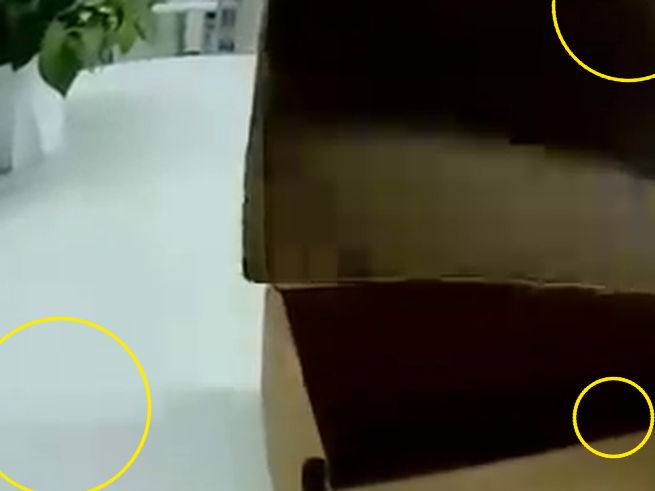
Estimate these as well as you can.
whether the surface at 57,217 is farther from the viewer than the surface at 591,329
yes
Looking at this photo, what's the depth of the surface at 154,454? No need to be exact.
18 cm
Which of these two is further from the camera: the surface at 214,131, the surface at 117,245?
the surface at 214,131
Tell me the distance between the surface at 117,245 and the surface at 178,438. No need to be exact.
17 cm
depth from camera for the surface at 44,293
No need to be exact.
26 cm
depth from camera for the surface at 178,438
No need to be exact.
19 cm
